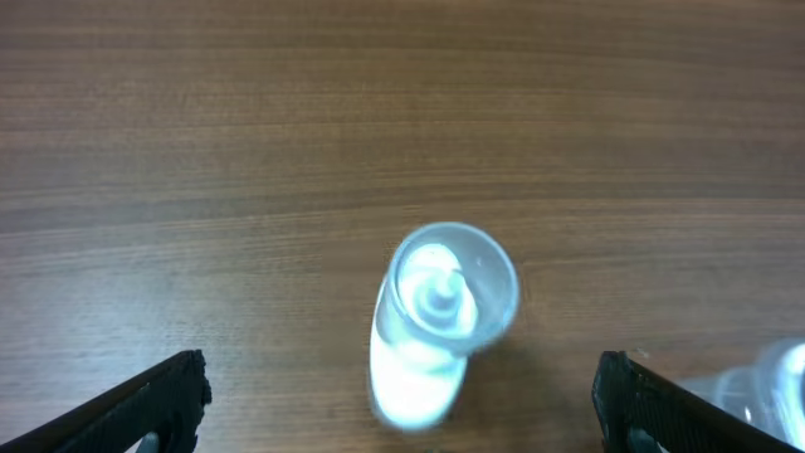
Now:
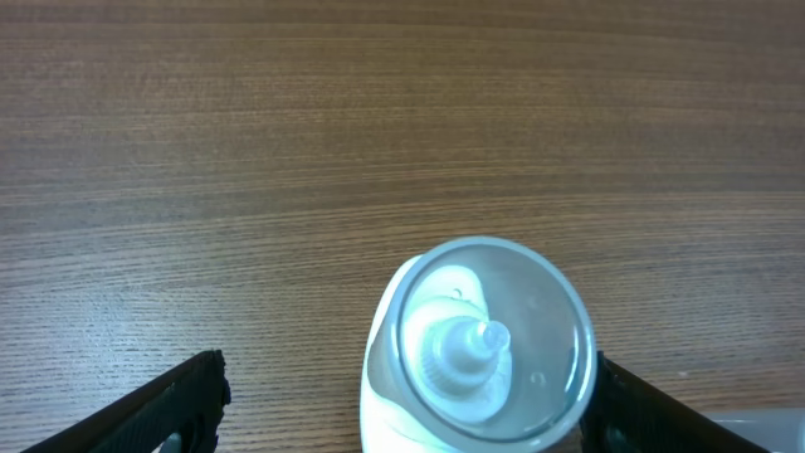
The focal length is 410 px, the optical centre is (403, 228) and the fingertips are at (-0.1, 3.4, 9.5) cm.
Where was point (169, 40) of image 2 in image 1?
[205, 63]
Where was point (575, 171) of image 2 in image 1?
[558, 180]
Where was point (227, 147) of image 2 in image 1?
[256, 156]
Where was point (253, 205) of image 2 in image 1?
[279, 206]
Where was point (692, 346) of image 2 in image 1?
[655, 331]
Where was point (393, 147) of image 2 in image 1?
[397, 157]
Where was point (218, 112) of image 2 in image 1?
[249, 126]
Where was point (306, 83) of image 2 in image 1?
[324, 101]
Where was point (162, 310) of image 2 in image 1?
[204, 292]
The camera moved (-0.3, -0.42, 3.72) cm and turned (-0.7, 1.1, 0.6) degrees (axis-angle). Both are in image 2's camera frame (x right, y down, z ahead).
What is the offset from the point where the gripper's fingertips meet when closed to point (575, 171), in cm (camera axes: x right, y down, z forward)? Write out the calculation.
Same point in image 1: (558, 180)
Lens distortion: small
With the camera's turn undone = (558, 180) rotated by (0.7, -1.1, -0.6) degrees = (549, 174)
Disparity in x = 549 - 575 = -26 px
Pixels from centre = 549 - 403 = 146 px
Depth = (focal length * move right - pixels from centre * move ahead) / disparity = (410 * (-0.3) - 146 * 3.72) / (-26) = (-123 - 543.12) / (-26) = -666.12 / (-26) = 25.6 cm
Right of the camera = (x - centre x) * depth / focal length = (575 - 403) * 25.6 / 410 = 10.7 cm
Down from the camera = (y - centre y) * depth / focal length = (171 - 228) * 25.6 / 410 = -3.6 cm
From the fingertips = (right, down, depth) - fingertips = (10.7, -3.6, 25.6) - (-0.1, 3.4, 9.5) = (10.8, -7.0, 16.1) cm
Would closing now pinch that exact spot? no
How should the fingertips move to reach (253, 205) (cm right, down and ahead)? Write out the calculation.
Same point in image 1: (279, 206)
Lens distortion: small
With the camera's turn undone = (279, 206) rotated by (0.7, -1.1, -0.6) degrees = (270, 202)
Disparity in x = 270 - 253 = 17 px
Pixels from centre = 270 - 403 = -133 px
Depth = (focal length * move right - pixels from centre * move ahead) / disparity = (410 * (-0.3) - (-133) * 3.72) / 17 = (-123 - (-494.76)) / 17 = 371.76 / 17 = 21.9 cm
Right of the camera = (x - centre x) * depth / focal length = (253 - 403) * 21.9 / 410 = -8.0 cm
Down from the camera = (y - centre y) * depth / focal length = (205 - 228) * 21.9 / 410 = -1.2 cm
From the fingertips = (right, down, depth) - fingertips = (-8.0, -1.2, 21.9) - (-0.1, 3.4, 9.5) = (-7.9, -4.6, 12.4) cm
Would closing now pinch that exact spot? no
